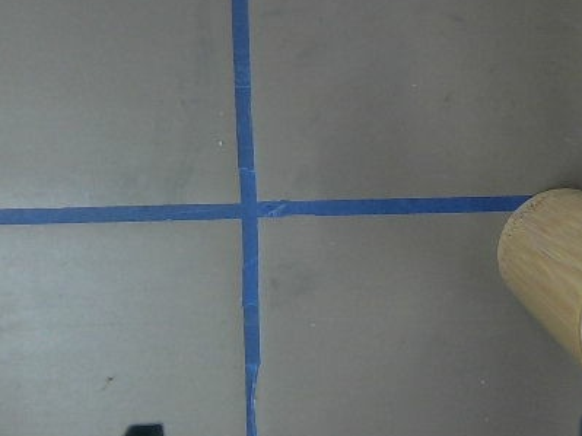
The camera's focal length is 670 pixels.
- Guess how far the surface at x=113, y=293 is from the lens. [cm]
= 44.0
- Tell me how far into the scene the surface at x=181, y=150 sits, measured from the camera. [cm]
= 41.9
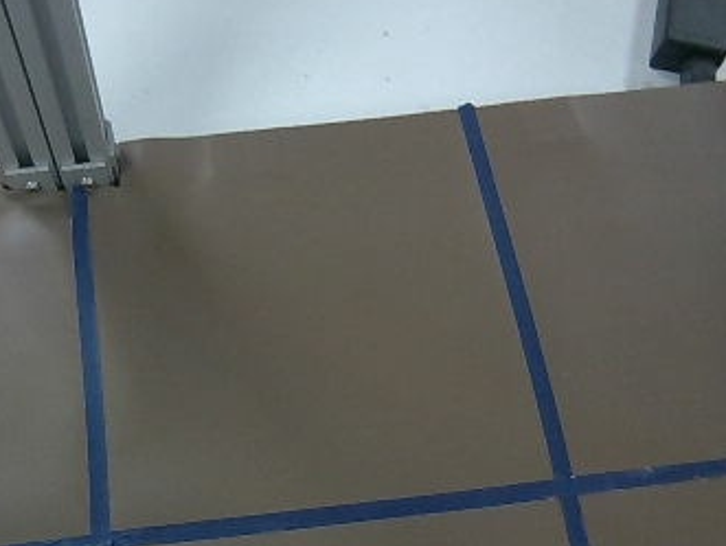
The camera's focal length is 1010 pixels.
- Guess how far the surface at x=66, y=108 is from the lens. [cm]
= 53.0
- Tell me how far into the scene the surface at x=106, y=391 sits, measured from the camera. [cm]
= 53.5
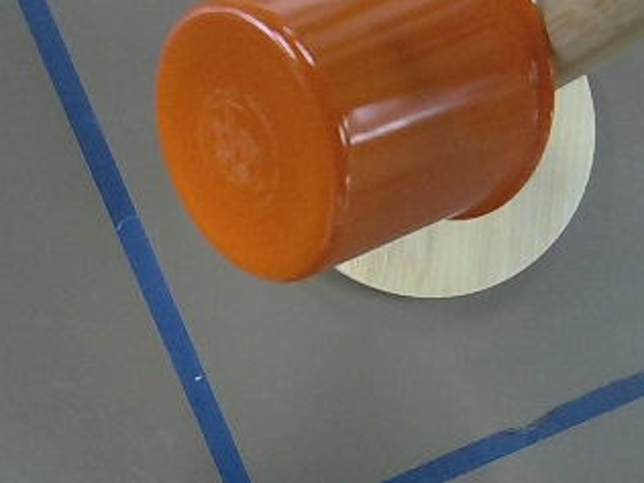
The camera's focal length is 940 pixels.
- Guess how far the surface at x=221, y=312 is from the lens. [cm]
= 36.3
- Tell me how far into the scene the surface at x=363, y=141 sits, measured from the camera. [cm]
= 20.0
